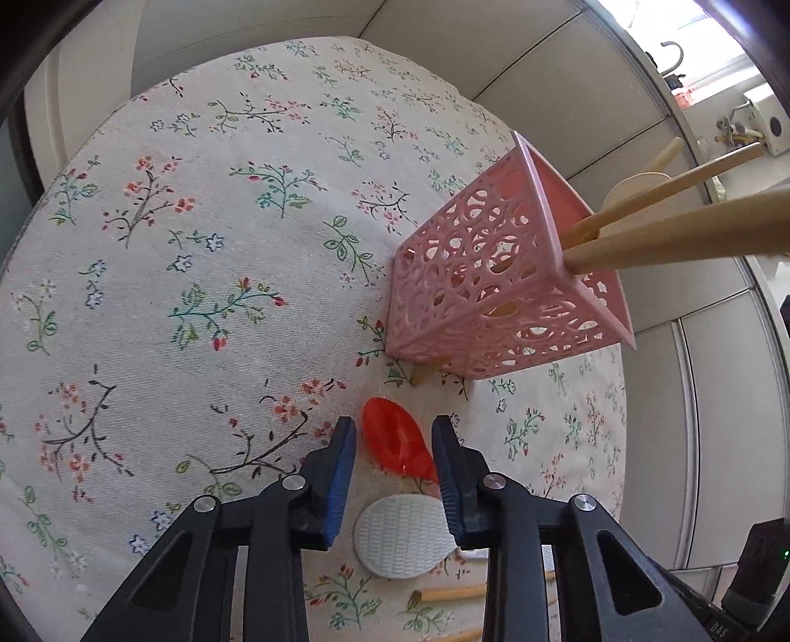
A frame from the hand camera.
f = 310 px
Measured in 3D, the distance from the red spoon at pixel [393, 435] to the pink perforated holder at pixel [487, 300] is 3.0 inches.
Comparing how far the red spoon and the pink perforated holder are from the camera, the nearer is the pink perforated holder.
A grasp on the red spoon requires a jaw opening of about 1.0 inches.
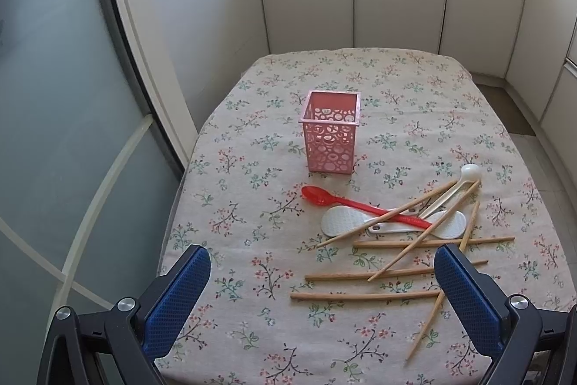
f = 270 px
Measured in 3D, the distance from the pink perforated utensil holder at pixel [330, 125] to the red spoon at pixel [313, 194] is 4.0 inches.
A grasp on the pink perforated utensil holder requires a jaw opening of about 2.7 inches.
